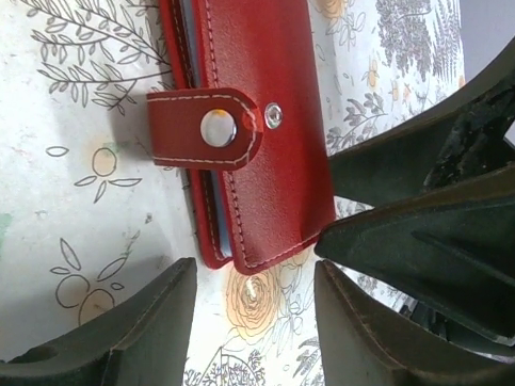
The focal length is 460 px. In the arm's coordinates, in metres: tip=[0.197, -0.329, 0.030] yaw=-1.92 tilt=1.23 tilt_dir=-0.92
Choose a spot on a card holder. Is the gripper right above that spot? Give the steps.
Card holder: pixel (287, 148)
Going straight down, the gripper lands at: (236, 265)
Offset right in the picture ≈ 0.017 m
Offset up in the picture ≈ 0.040 m
Picture right, in the arm's axes = (cos(yaw), sin(yaw)) = (cos(-1.92), sin(-1.92)) = (-0.342, -0.940)
Picture up, in the arm's axes = (-sin(yaw), cos(yaw)) = (0.940, -0.342)
Move = offset right × picture right + offset up × picture up = 0.017 × (-0.342, -0.940) + 0.040 × (0.940, -0.342) = (0.032, -0.030) m
New position = tip + move = (0.197, -0.329) + (0.032, -0.030) = (0.229, -0.359) m
Length of the move = √(0.032² + (-0.030)²) = 0.044 m
Lined up (within 0.02 m)? 0.044 ≥ 0.02, so no
